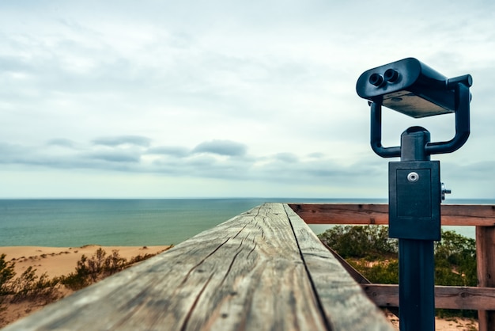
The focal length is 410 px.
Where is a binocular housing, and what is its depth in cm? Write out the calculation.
Location: (410, 88)
Edge pixels: (357, 81), (470, 96)
Size in the image = √((470 − 357)² + (96 − 81)²) = 114 px
Real size ≈ 40.0 cm
Depth = focal length × real size ÷ size in the image = 410 × 40.0 ÷ 114 = 143.9 cm
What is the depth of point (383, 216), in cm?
182.7
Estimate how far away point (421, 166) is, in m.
1.398
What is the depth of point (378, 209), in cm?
183.0
